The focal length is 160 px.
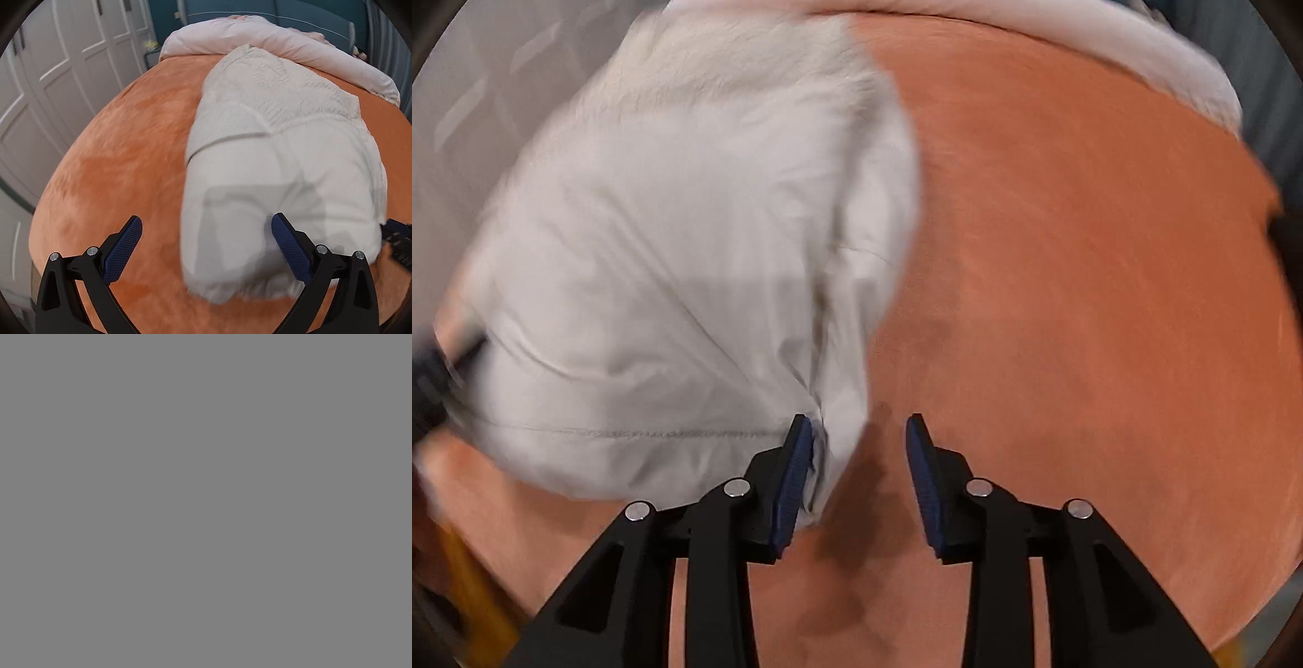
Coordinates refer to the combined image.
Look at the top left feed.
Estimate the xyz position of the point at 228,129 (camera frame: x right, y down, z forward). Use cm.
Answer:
(1.8, -3.6, 12.7)

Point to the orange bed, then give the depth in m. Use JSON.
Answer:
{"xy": [124, 159], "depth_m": 0.274}

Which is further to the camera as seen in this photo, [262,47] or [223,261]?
[262,47]

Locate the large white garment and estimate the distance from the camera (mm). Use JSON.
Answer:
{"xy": [278, 159], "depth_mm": 104}

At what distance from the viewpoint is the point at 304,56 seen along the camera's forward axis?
1.770 feet

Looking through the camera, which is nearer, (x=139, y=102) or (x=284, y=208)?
(x=284, y=208)

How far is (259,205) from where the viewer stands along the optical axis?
0.096 metres

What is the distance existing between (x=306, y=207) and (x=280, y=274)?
50mm

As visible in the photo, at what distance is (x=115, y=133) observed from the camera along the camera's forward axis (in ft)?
1.088

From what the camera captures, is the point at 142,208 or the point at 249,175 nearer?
the point at 249,175

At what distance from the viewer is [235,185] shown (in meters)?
0.106

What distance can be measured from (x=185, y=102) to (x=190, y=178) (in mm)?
313

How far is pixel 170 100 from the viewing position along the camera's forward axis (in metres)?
0.395

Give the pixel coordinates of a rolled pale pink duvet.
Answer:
[283,43]

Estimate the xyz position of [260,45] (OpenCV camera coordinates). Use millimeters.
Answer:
(277, -673, 606)

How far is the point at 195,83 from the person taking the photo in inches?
17.81

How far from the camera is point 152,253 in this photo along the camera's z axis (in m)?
0.171

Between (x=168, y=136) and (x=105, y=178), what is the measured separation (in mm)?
146

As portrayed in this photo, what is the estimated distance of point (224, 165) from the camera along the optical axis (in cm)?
11.5

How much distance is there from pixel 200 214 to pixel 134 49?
1.867 meters
